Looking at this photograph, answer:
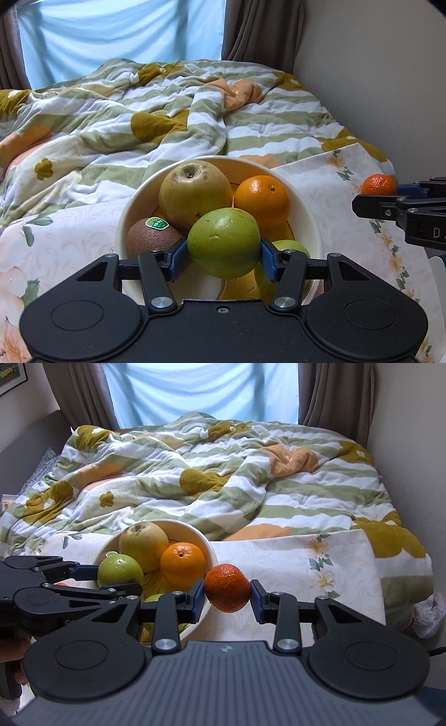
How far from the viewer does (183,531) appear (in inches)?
11.74

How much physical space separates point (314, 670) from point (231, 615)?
209mm

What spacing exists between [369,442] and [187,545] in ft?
3.994

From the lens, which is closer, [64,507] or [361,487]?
[361,487]

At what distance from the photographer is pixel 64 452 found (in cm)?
82.4

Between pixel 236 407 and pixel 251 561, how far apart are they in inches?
49.74

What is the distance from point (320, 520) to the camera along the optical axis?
1.662 feet

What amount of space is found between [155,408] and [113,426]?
0.332 metres

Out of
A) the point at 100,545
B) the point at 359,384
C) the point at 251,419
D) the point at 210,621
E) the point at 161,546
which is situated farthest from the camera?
the point at 251,419

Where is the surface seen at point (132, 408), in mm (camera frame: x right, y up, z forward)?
(-700, 951, 1234)

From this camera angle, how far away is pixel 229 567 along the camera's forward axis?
0.429 ft

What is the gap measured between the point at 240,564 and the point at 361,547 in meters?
0.188

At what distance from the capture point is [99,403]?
103.3cm

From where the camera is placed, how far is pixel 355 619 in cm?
6.7

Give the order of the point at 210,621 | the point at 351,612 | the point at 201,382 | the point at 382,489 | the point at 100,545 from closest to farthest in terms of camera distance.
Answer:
the point at 351,612, the point at 210,621, the point at 100,545, the point at 382,489, the point at 201,382

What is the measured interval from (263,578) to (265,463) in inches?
20.16

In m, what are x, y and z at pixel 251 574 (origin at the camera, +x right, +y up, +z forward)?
(0.035, -0.053, 0.274)

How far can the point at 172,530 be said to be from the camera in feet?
1.005

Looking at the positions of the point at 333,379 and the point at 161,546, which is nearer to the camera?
the point at 161,546

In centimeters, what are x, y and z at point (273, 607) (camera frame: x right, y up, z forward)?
(2.3, -3.6, 9.6)

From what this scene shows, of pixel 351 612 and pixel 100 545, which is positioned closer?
pixel 351 612

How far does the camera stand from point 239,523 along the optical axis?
0.553 m

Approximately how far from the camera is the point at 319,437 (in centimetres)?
87.1
